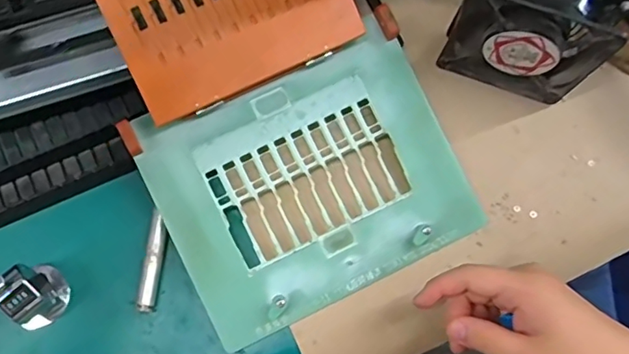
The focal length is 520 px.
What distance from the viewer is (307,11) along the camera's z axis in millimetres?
457

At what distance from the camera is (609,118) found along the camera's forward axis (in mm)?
521

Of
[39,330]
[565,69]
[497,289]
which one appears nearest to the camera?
[497,289]

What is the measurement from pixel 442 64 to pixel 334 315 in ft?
0.859

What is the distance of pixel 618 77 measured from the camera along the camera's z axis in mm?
529

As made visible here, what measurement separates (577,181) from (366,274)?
218 mm

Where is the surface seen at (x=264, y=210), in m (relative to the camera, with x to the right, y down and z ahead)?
(-0.045, 0.030, 0.459)

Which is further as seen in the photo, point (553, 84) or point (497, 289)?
point (553, 84)

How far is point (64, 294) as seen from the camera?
17.63 inches

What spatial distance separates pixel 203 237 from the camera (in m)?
0.446

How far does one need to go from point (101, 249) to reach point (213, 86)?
7.17 inches

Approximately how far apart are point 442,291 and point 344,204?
0.382ft

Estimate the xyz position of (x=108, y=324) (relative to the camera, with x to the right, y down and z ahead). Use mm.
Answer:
(-181, 129, 443)

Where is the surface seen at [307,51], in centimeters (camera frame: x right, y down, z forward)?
(-0.8, -10.8, 46.1)

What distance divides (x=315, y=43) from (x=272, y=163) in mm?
110

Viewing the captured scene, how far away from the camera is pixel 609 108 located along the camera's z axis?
0.522 m

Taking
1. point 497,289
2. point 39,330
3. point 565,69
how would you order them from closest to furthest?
point 497,289 < point 39,330 < point 565,69

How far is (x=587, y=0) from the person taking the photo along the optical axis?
0.424 metres

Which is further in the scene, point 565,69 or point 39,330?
point 565,69

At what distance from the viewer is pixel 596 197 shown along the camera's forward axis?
1.635 ft

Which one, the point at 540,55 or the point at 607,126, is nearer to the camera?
the point at 540,55

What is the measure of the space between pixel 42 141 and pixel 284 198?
236 millimetres

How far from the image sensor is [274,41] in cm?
45.2
